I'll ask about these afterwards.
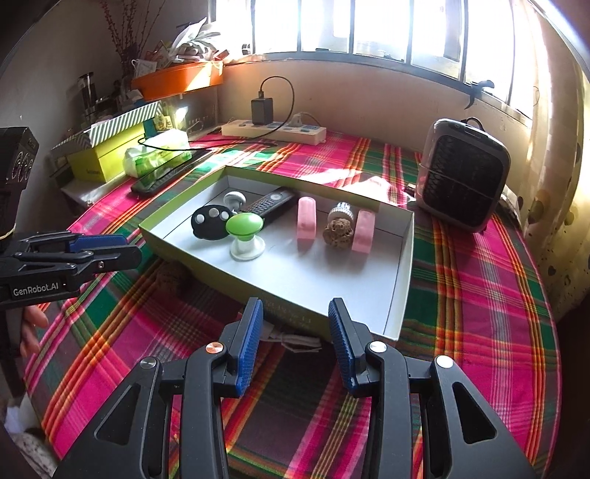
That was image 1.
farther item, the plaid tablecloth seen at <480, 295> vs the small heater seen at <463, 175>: The small heater.
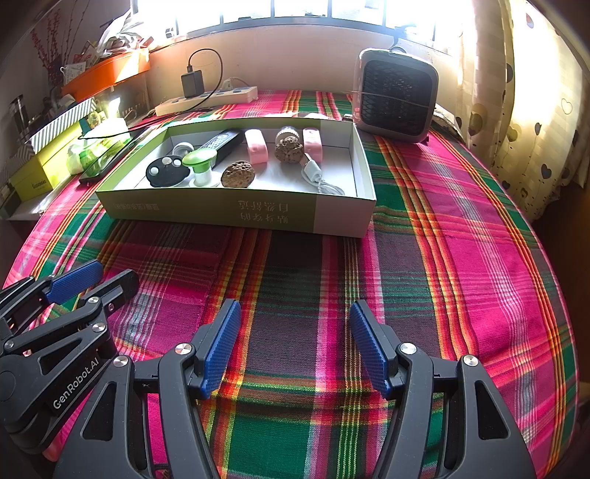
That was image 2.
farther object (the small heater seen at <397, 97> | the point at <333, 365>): The small heater seen at <397, 97>.
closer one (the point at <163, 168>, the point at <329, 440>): The point at <329, 440>.
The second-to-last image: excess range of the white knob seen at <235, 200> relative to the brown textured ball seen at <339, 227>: 45 mm.
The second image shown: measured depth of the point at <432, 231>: 165 mm.
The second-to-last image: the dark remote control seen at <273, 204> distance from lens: 230 mm.
